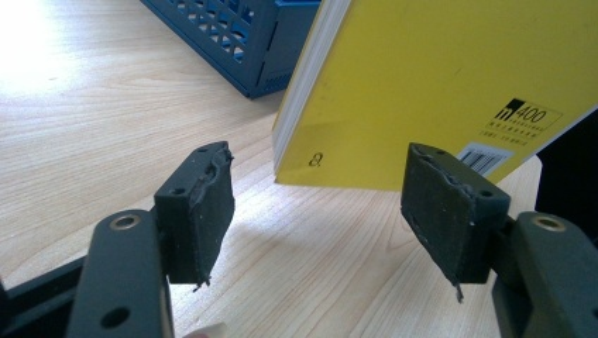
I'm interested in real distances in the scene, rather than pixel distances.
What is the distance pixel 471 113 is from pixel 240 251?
0.146 meters

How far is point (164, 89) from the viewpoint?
25.0 centimetres

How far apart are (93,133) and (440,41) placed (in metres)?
0.208

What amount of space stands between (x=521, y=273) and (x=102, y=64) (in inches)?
11.54

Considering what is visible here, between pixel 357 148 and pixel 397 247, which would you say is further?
pixel 397 247

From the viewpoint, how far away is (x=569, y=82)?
14.5 centimetres

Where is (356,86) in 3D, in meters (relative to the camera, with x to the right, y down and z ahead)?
(0.025, -0.034, 0.128)

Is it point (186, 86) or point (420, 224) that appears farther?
point (186, 86)

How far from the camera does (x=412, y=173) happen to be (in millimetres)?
102

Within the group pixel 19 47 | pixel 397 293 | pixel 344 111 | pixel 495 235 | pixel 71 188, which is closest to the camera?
pixel 495 235

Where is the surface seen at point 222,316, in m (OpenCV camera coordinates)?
(-0.038, 0.075, 0.154)

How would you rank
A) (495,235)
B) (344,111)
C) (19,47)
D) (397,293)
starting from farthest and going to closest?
(19,47) → (397,293) → (344,111) → (495,235)

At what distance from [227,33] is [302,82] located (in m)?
0.167

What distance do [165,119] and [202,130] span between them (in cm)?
2.8

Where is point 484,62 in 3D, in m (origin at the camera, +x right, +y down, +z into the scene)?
(0.081, -0.046, 0.131)

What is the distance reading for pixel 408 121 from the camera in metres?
0.147

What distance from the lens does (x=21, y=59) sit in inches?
8.59

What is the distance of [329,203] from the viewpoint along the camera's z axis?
23.2cm

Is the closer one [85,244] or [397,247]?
[85,244]

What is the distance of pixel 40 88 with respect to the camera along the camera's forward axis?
8.18 inches

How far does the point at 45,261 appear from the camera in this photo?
14.3cm

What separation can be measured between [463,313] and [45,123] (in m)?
0.302

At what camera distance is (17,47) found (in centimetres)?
22.5
